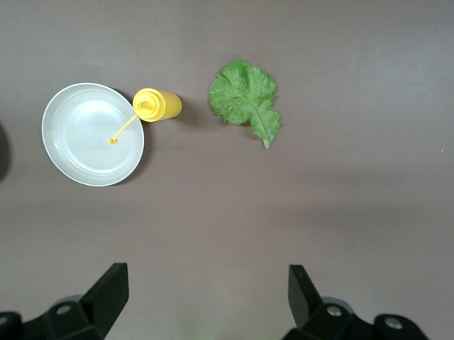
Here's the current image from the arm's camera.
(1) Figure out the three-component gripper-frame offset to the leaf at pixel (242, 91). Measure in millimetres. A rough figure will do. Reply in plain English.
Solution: Getting the fingertips onto the leaf at pixel (242, 91) requires moving 39mm right, 166mm up and 367mm forward.
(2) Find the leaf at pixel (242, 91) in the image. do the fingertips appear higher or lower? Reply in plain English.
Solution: The fingertips are lower in the image.
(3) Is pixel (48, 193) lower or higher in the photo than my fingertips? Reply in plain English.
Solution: In the photo, pixel (48, 193) appears higher than the fingertips.
